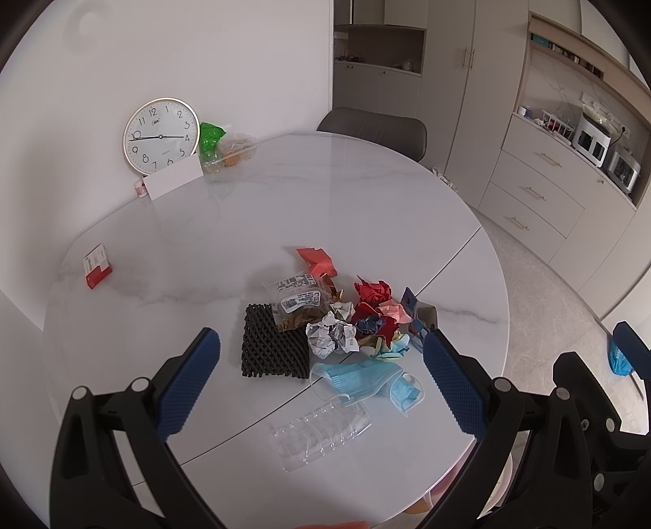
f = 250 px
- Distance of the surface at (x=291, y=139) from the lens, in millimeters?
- 885 millimeters
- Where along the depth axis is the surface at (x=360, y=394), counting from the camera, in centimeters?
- 27.3 centimeters
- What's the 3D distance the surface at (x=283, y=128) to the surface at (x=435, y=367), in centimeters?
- 104.3 centimeters
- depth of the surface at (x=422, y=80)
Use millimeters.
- 1498 millimeters
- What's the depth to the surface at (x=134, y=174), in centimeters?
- 61.6 centimeters
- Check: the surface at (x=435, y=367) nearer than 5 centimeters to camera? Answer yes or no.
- no
